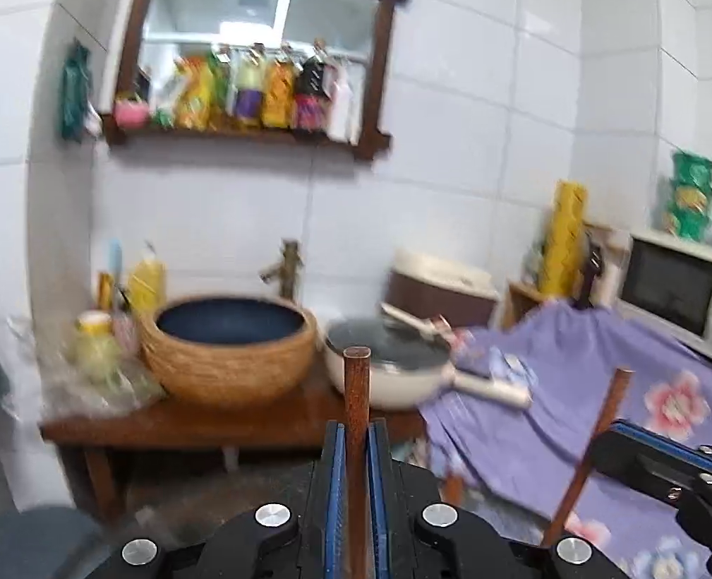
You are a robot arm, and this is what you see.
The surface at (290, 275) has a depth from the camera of 1.100 meters.
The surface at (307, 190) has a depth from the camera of 1.137 meters.
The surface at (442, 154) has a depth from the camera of 1.216 meters.
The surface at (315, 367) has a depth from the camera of 1.036 meters.
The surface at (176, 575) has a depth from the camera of 0.061 meters.
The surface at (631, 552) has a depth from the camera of 0.596 meters.
